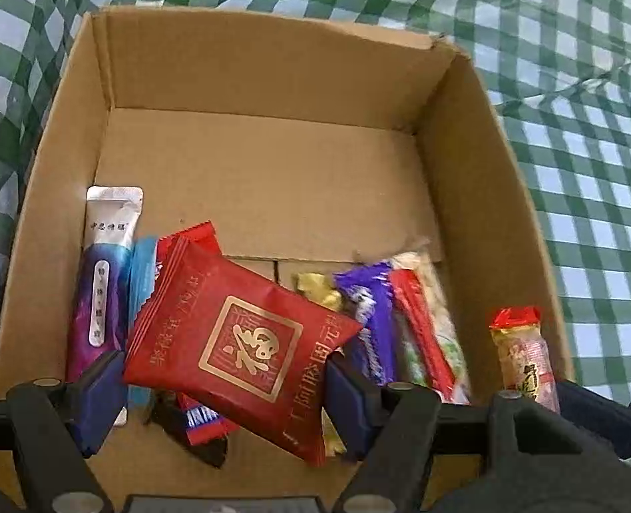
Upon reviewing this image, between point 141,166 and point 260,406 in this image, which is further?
point 141,166

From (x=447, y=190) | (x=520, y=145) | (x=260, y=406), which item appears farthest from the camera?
(x=520, y=145)

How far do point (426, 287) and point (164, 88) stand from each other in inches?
9.60

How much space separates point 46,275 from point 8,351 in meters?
0.06

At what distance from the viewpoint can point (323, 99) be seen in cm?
38.4

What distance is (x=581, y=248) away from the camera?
0.45 metres

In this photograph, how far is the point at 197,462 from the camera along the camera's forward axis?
0.865ft

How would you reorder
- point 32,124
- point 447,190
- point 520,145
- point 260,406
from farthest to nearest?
point 520,145 > point 447,190 > point 32,124 > point 260,406

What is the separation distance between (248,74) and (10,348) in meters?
0.26

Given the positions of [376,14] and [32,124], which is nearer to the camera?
[32,124]

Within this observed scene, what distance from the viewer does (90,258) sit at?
0.968 feet

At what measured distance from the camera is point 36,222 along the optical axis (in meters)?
0.22

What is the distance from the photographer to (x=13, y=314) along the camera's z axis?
19.1 centimetres

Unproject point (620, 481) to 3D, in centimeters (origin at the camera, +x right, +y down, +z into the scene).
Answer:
(5.0, 3.5, 6.2)

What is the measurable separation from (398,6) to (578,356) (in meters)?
0.39

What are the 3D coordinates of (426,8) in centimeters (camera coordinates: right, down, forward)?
(13.5, -27.2, 49.9)

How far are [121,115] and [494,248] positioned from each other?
29.7 cm

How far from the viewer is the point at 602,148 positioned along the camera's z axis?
0.52m

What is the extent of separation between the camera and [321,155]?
39.1 cm

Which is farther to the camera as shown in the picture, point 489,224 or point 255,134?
point 255,134

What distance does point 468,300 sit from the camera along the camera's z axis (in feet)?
1.11

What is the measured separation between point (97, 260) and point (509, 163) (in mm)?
272

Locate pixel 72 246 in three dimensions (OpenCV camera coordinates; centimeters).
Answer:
(-15.1, -0.6, 28.3)
